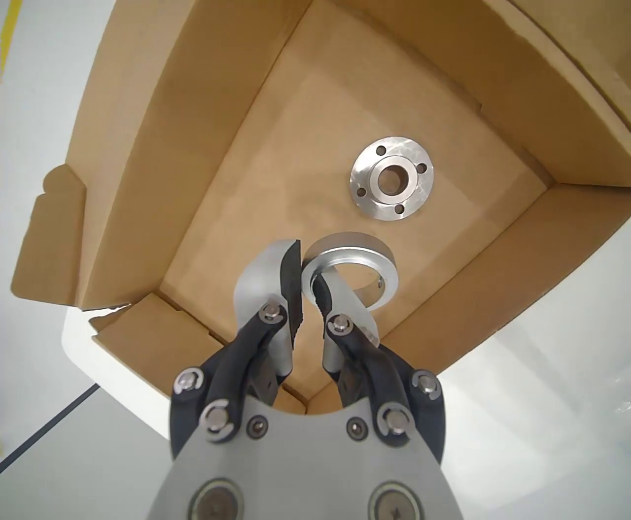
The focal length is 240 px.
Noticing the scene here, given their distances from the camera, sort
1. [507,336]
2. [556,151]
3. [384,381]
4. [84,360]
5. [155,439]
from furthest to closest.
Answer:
[155,439], [84,360], [507,336], [556,151], [384,381]

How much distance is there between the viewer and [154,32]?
139 millimetres

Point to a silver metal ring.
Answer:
(359, 255)

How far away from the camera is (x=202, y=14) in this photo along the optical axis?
0.360 ft

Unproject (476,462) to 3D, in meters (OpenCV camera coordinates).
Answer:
(0.188, 0.221, 0.241)

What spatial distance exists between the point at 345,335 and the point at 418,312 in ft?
0.436

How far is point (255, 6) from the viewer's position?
0.123 metres

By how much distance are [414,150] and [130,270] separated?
0.244 meters

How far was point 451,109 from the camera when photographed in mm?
145

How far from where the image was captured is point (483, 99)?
0.440 feet

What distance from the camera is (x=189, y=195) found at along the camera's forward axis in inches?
7.50

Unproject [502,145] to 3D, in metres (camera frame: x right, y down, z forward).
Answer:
(0.127, -0.077, 0.146)

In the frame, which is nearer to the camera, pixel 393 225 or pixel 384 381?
pixel 384 381

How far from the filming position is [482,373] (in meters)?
0.203

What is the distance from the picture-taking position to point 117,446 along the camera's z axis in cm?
46.3

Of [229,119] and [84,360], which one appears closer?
[229,119]

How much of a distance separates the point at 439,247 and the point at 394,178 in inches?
2.43

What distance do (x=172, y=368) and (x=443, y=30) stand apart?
30.4 centimetres

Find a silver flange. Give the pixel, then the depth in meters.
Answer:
[393, 178], 0.166 meters
